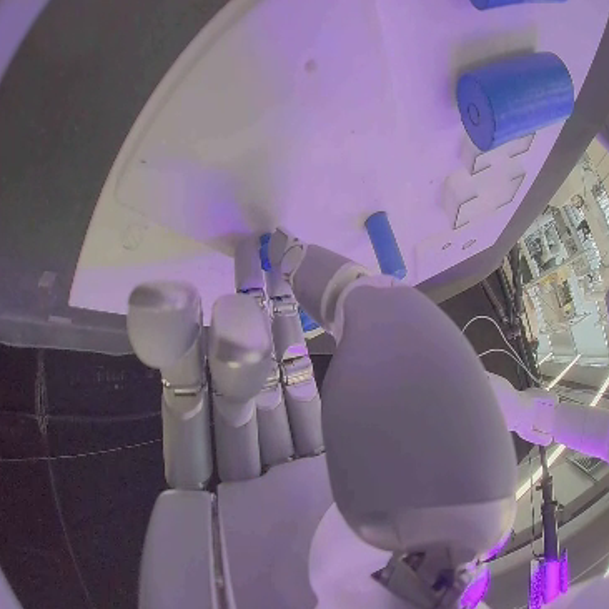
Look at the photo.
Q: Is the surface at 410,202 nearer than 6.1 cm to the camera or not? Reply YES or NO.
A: NO.
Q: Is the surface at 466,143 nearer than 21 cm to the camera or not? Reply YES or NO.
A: YES.
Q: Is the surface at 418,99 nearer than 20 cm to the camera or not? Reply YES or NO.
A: YES.
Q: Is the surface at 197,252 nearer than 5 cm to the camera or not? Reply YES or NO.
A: NO.
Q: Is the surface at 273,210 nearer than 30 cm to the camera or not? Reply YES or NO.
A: YES.
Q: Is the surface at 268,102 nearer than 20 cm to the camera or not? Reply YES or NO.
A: YES.
